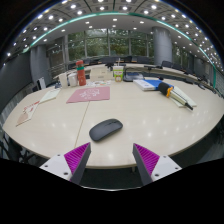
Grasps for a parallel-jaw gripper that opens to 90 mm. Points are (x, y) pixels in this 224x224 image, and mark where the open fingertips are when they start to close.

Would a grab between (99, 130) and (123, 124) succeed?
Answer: No

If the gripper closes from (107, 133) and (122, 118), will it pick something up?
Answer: No

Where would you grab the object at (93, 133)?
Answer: [[108, 118], [123, 133]]

